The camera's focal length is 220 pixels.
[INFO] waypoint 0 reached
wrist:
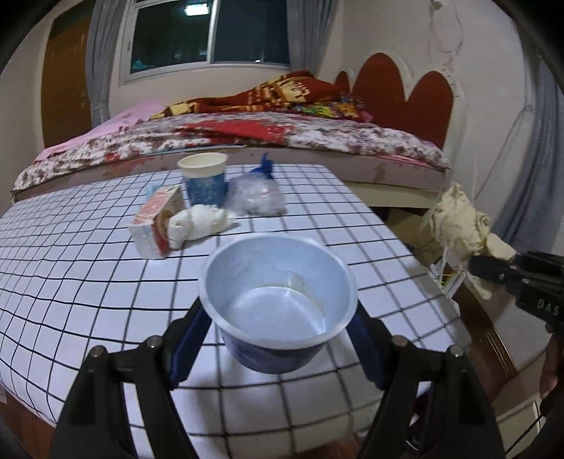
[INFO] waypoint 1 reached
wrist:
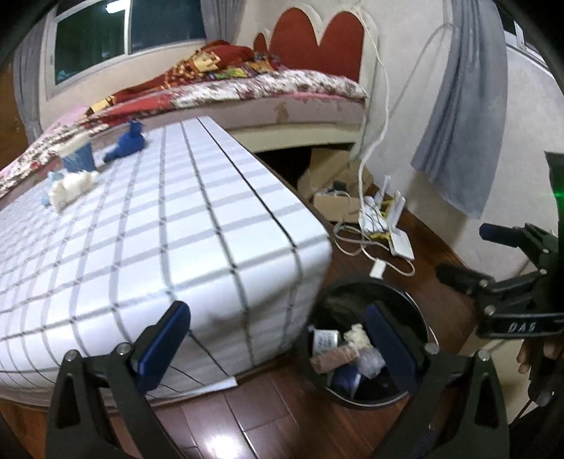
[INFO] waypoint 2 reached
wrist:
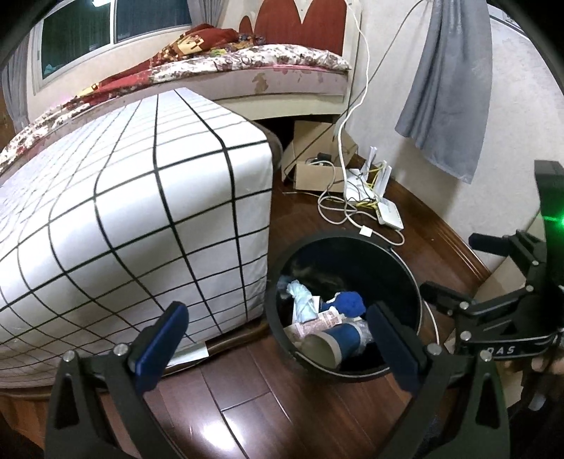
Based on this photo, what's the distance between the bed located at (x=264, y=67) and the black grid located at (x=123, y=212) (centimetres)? Somewhere around 75.0 centimeters.
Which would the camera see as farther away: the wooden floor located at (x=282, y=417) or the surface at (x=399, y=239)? I think the surface at (x=399, y=239).
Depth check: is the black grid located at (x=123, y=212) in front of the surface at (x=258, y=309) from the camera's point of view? yes
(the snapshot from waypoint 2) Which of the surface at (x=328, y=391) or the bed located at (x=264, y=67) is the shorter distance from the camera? The nearer one is the surface at (x=328, y=391).
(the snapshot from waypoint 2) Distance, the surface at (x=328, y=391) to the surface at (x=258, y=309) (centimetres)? Roughly 27.8 centimeters in a straight line.
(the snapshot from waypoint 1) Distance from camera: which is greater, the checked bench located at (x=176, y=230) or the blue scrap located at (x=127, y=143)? The blue scrap is farther.
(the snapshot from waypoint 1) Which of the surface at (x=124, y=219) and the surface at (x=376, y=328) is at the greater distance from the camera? The surface at (x=124, y=219) is farther.
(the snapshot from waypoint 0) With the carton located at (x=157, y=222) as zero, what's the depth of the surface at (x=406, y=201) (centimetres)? Roughly 59.0 centimeters farther from the camera.
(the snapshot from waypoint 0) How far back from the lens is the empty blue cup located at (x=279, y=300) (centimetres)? Around 13.8 centimeters.
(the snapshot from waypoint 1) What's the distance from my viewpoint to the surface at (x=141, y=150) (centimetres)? 33.9 centimeters.
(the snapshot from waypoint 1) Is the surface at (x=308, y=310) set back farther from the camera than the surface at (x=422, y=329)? no
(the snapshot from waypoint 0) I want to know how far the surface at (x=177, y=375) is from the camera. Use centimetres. 6.3 centimeters or so.
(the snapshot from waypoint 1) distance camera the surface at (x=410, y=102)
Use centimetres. It's about 62.0 centimeters away.
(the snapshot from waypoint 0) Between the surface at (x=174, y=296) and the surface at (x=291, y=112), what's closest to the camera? the surface at (x=174, y=296)
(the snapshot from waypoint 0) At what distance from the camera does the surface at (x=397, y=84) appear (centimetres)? Approximately 89.6 centimeters.
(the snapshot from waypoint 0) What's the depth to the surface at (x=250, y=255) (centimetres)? I'd say 13.4 centimeters.
